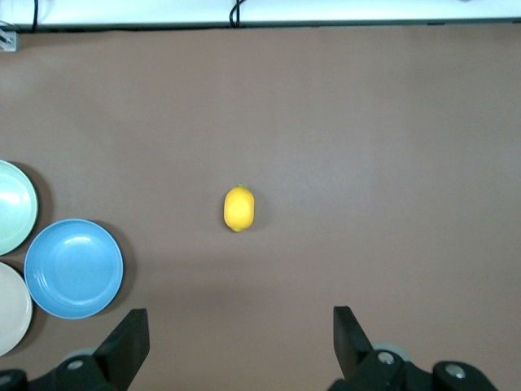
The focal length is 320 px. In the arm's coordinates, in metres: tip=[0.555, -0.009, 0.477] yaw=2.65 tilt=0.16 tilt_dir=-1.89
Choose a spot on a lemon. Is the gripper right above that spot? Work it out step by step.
Lemon: pixel (239, 201)
Spot straight below the gripper: (261, 235)
Offset right in the image ≈ -0.039 m
Offset up in the image ≈ 0.067 m
Image right, in the arm's axes = (cos(yaw), sin(yaw)) = (cos(2.65), sin(2.65)) = (-0.882, 0.472)
Image up, in the arm's axes = (-sin(yaw), cos(yaw)) = (-0.472, -0.882)
Move = offset right × image right + offset up × image up = -0.039 × (-0.882, 0.472) + 0.067 × (-0.472, -0.882) = (0.003, -0.078) m
Target = tip + move = (0.555, -0.009) + (0.003, -0.078) = (0.558, -0.087) m
Length of the move = √(0.003² + (-0.078)²) = 0.078 m
Lined up (within 0.02 m)? 0.078 ≥ 0.02, so no
